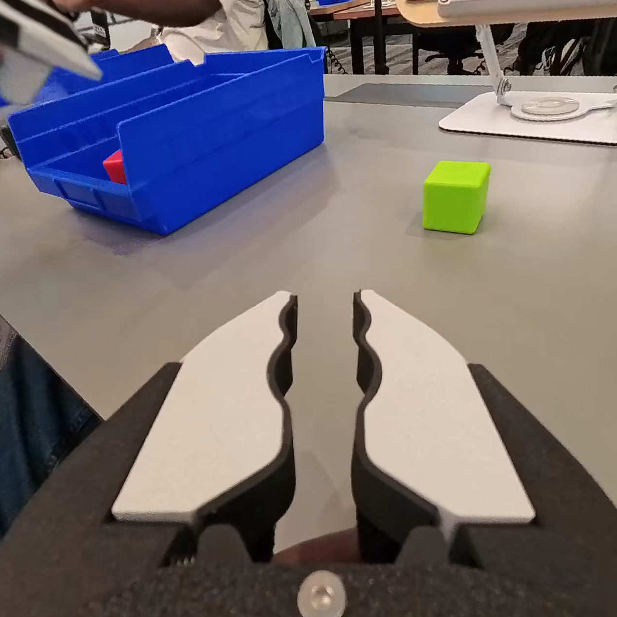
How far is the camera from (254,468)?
0.225 ft

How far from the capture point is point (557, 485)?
0.209 ft

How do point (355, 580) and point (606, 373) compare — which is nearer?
point (355, 580)

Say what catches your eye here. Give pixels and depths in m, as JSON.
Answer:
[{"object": "grey table", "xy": [569, 338], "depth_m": 0.210}]

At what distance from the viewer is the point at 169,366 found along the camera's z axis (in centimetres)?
9.4

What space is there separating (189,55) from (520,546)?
5.103 ft

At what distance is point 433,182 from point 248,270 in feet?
0.514

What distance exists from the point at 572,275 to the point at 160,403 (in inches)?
10.47

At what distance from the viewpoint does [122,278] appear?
1.124 feet

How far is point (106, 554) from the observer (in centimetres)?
5.7

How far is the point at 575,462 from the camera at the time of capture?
0.221 ft

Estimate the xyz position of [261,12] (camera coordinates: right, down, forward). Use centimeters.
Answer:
(-14.5, -93.9, 131.3)

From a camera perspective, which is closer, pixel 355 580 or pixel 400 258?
pixel 355 580

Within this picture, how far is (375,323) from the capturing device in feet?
0.353

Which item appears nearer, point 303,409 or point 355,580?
point 355,580

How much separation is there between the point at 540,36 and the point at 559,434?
8.321ft

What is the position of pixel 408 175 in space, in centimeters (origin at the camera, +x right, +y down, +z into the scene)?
(10.5, -13.7, 41.1)

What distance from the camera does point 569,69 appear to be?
1900mm
